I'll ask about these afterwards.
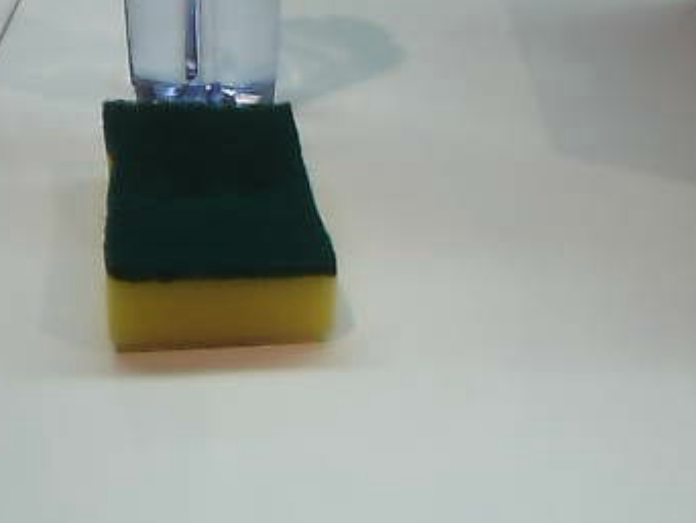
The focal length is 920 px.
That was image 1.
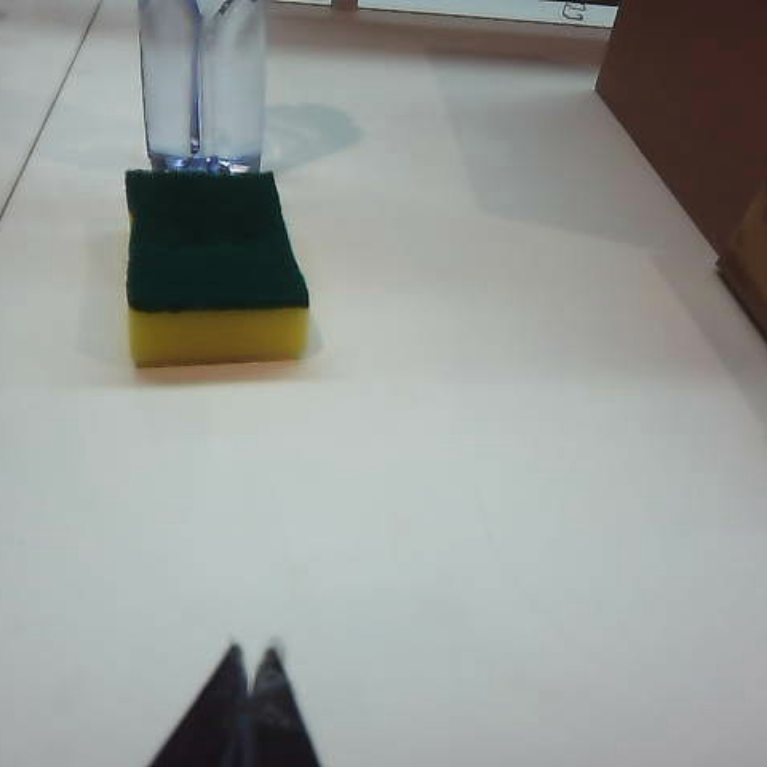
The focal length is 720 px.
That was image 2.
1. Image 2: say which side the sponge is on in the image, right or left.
left
